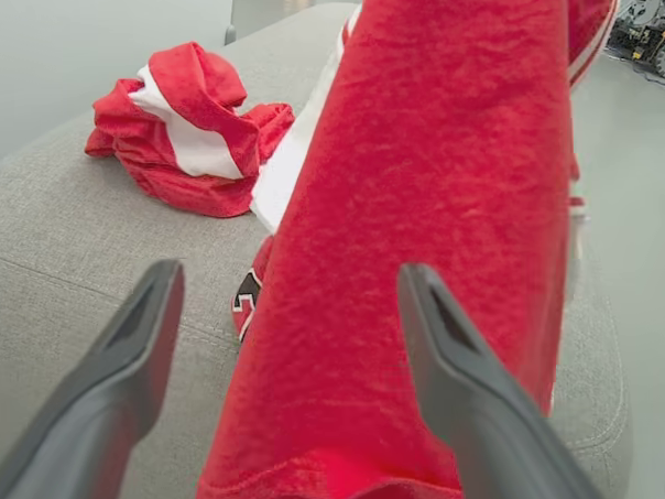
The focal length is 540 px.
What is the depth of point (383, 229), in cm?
19.2
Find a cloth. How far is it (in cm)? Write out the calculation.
Location: (188, 148)
Edges: (150, 194), (224, 59)
Size in the image = sqrt((224 - 150)**2 + (194 - 59)**2) = 154 px
Real size ~ 11.3 cm
Distance from the camera = focal length * real size / size in the image = 540 * 11.3 / 154 = 39.6 cm
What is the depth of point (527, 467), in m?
0.068
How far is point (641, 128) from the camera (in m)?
2.007
